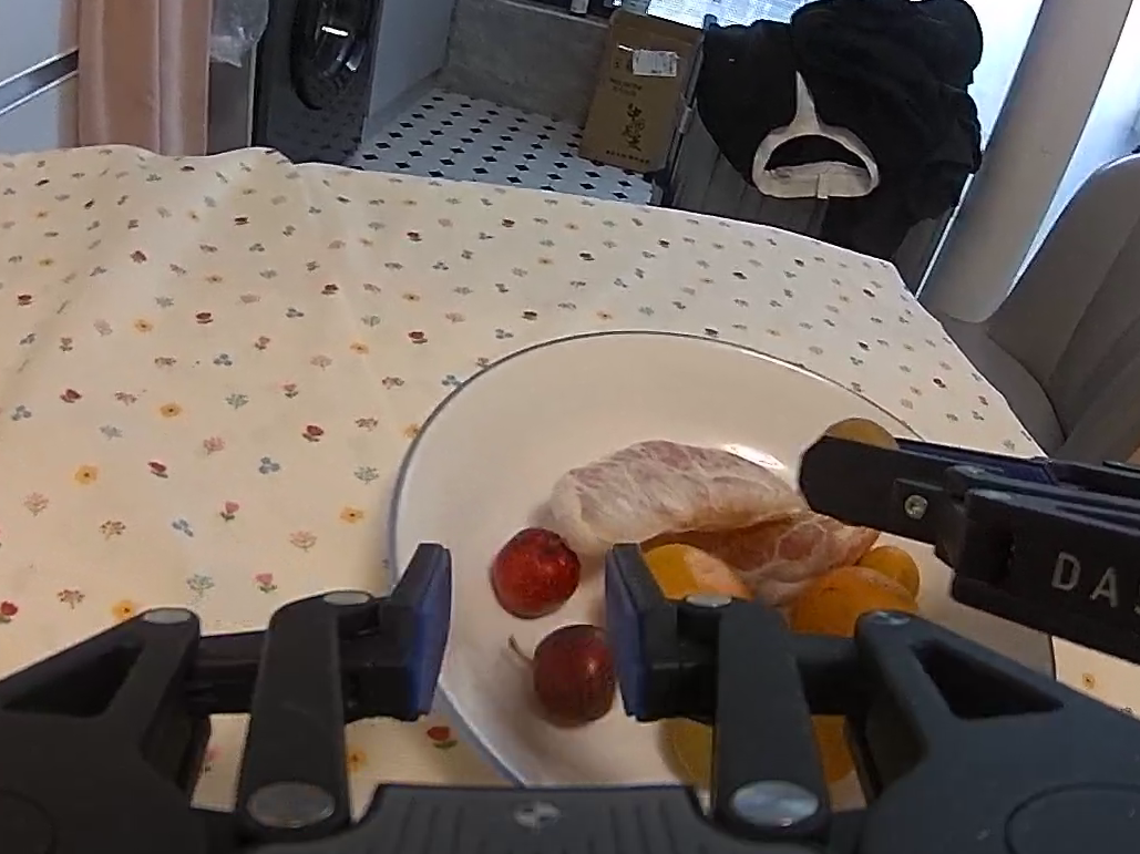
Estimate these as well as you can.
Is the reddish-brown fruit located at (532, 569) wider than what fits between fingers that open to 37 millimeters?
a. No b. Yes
a

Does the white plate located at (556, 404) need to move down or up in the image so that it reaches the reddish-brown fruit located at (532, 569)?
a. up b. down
b

